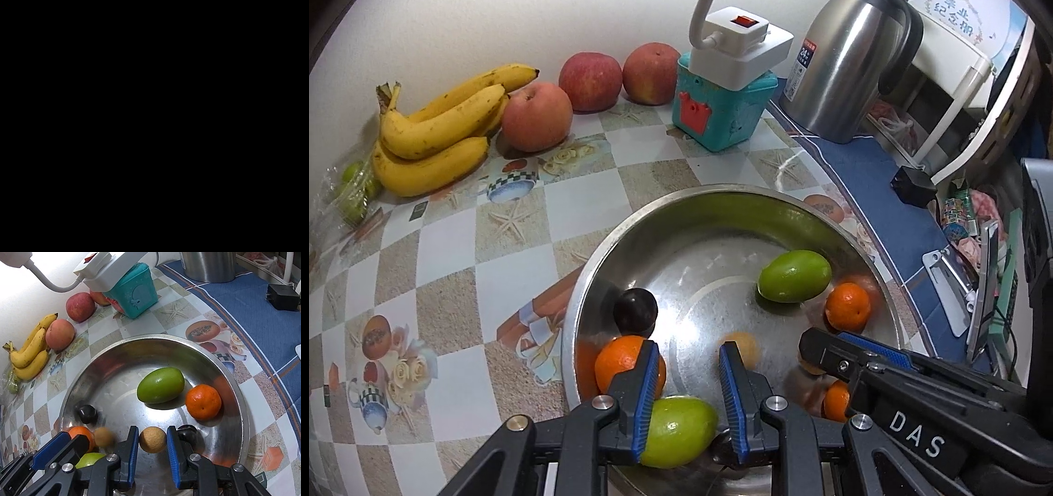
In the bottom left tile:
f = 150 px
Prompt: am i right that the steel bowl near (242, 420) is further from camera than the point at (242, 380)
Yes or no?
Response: No.

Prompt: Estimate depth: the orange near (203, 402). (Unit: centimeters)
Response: Looks like 12.8cm.

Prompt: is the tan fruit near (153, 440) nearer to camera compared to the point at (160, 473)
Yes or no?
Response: Yes.

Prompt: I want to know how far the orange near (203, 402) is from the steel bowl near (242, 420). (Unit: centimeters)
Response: I'd say 4.1cm.

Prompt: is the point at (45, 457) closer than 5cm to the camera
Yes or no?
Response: No.

